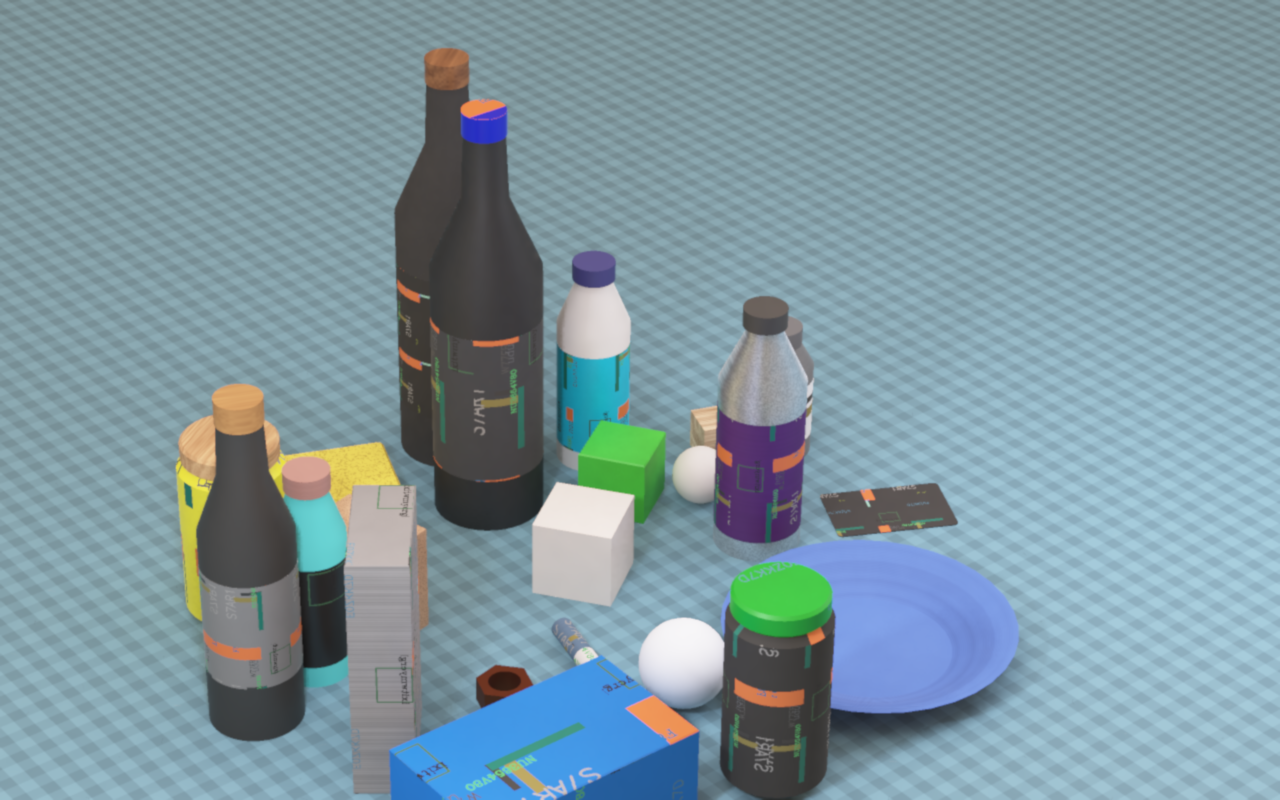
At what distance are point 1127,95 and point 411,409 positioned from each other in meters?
0.854

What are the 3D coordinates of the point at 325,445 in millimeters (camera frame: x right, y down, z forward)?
(-225, 33, 2184)

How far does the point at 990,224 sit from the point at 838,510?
453 mm

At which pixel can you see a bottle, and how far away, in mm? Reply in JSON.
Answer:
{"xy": [760, 438], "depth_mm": 2015}

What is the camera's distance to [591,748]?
5.863 feet

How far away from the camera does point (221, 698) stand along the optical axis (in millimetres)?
1880

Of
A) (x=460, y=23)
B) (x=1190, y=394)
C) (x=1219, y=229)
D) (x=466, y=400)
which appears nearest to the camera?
(x=466, y=400)

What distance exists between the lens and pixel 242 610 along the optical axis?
6.030 ft

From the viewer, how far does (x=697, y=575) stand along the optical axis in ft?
6.730

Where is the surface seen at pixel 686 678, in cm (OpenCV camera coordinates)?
(2.9, 17.2, 189.0)

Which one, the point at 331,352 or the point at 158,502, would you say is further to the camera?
the point at 331,352

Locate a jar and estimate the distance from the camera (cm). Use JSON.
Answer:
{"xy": [777, 680], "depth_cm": 179.5}

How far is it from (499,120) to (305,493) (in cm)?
27.8

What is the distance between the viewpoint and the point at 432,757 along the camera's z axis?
177.8cm

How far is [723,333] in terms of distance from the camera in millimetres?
2330

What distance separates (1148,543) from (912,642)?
212mm

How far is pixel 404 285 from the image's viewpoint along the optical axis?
210.1cm

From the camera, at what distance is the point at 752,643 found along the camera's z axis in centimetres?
178.7

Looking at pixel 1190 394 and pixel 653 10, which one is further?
pixel 653 10
